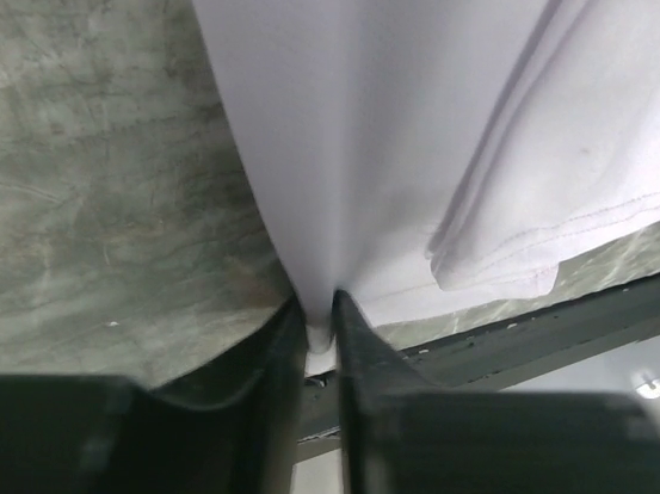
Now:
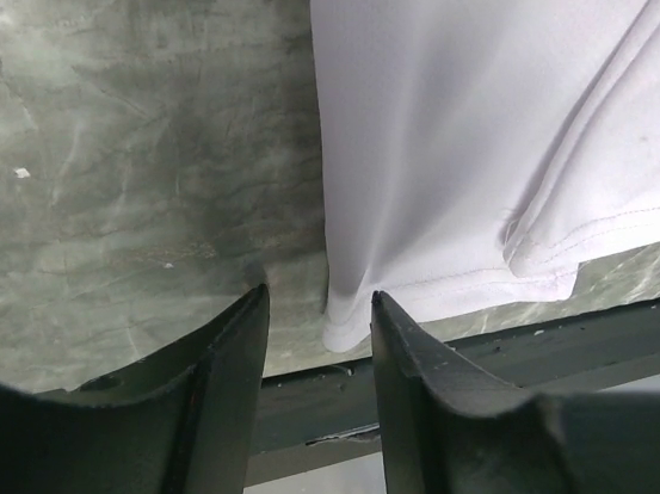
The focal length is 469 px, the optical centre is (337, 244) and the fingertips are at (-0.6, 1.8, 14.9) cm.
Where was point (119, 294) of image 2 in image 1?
[65, 354]
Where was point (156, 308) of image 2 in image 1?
[109, 359]
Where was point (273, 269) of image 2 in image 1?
[228, 311]
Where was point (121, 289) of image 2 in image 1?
[66, 349]
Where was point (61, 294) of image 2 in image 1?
[0, 362]
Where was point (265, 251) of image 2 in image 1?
[216, 298]
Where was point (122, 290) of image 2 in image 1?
[67, 350]
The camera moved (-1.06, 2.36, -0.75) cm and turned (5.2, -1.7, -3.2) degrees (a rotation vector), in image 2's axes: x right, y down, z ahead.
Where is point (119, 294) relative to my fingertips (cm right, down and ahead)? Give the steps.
In image 1: (65, 354)
Lens distortion: small
Corrected for the turn = (65, 354) rotated by (-5.2, 1.7, 3.2) degrees = (70, 382)
Parallax in y = 382 - 294 = 88 px
Pixels from centre = 382 - 244 = 138 px
Depth = (focal length × move down - pixels from centre × move ahead) / parallax = (469 × 2.36 - 138 × (-0.75)) / 88 = (1106.84 - (-103.5)) / 88 = 1210.34 / 88 = 13.8 cm
Right of the camera = (x - centre x) × depth / focal length = (119 - 337) × 13.8 / 469 = -6.4 cm
Down from the camera = (y - centre y) × depth / focal length = (294 - 244) × 13.8 / 469 = 1.5 cm
From the fingertips = (right, down, depth) - fingertips = (-6.4, 1.5, 13.8) - (-0.6, 1.8, 14.9) = (-5.8, -0.3, -1.1) cm
Would the fingertips close on that exact spot? no
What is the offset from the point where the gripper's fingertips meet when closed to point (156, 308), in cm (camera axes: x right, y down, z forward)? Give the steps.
In image 1: (109, 359)
Lens distortion: small
Corrected for the turn = (109, 359) rotated by (-5.2, 1.7, 3.2) degrees = (113, 390)
Parallax in y = 390 - 308 = 82 px
Pixels from centre = 390 - 244 = 146 px
Depth = (focal length × move down - pixels from centre × move ahead) / parallax = (469 × 2.36 - 146 × (-0.75)) / 82 = (1106.84 - (-109.5)) / 82 = 1216.34 / 82 = 14.8 cm
Right of the camera = (x - centre x) × depth / focal length = (156 - 337) × 14.8 / 469 = -5.7 cm
Down from the camera = (y - centre y) × depth / focal length = (308 - 244) × 14.8 / 469 = 2.0 cm
From the fingertips = (right, down, depth) - fingertips = (-5.7, 2.0, 14.8) - (-0.6, 1.8, 14.9) = (-5.1, 0.2, -0.1) cm
Would the fingertips close on that exact spot? no
